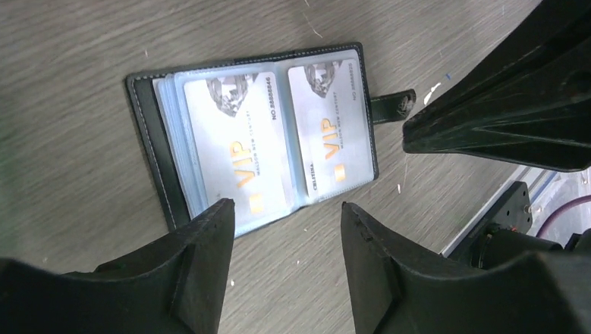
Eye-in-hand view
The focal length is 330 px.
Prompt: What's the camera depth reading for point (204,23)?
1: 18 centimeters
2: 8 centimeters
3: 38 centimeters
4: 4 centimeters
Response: 1

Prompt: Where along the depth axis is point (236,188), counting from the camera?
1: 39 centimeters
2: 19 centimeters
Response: 2

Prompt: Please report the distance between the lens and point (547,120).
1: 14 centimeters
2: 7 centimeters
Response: 1

